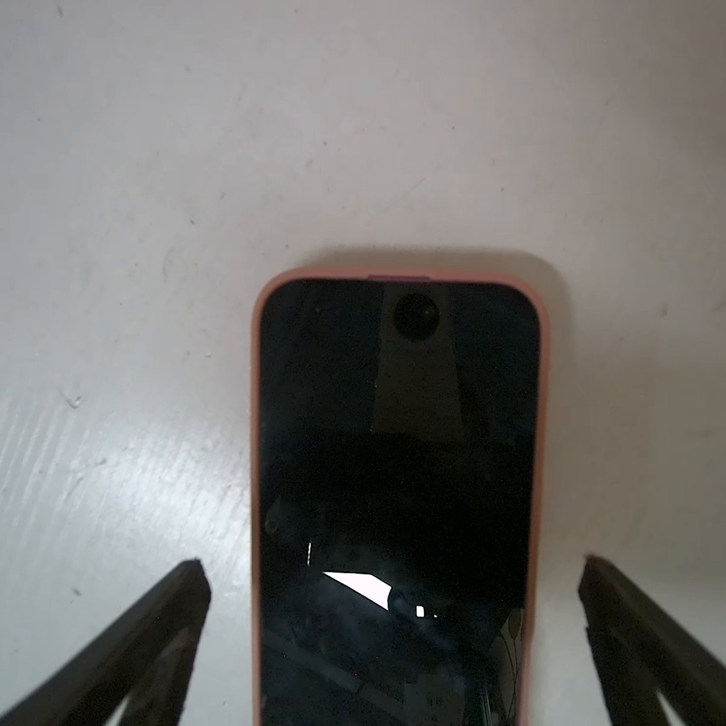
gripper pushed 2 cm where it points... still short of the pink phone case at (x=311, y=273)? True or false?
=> True
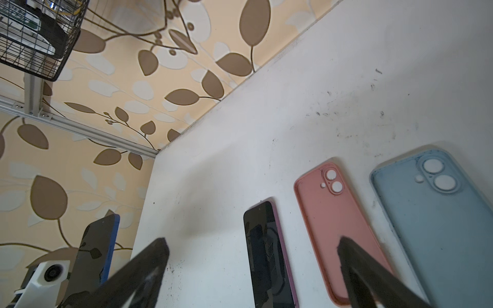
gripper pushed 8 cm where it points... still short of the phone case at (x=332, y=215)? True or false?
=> True
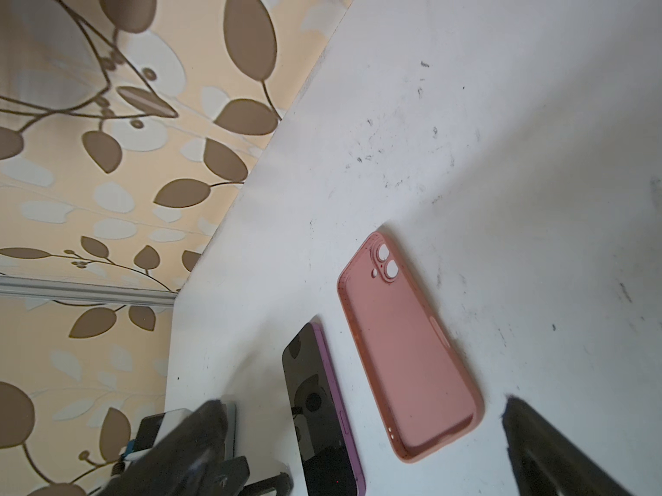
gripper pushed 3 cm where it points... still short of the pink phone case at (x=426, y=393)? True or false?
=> True
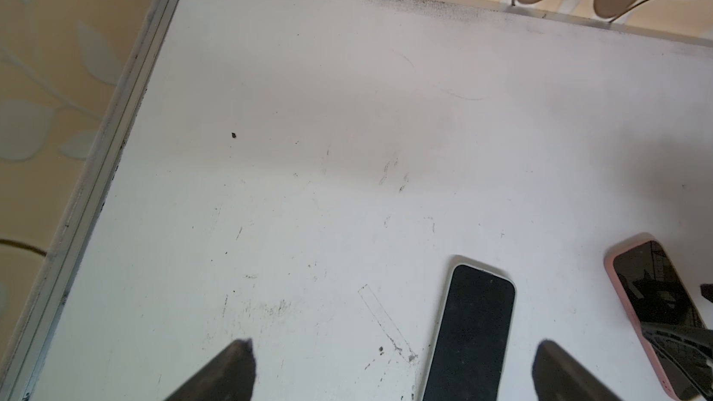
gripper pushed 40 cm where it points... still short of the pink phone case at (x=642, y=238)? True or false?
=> False
